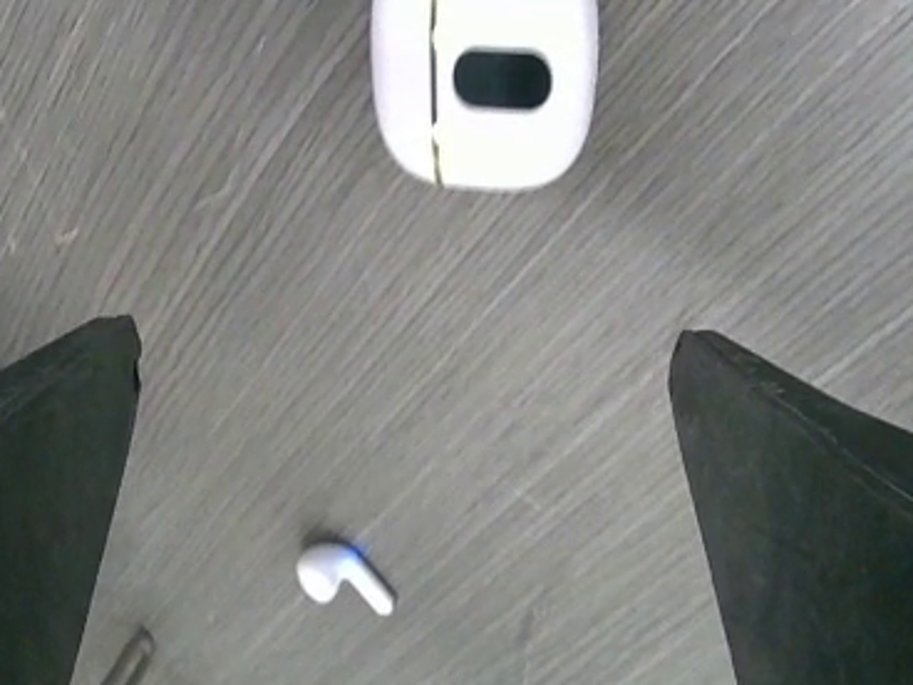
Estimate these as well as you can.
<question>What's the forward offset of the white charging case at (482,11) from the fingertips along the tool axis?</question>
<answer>6.5 cm</answer>
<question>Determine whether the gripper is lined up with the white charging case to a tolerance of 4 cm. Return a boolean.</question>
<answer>true</answer>
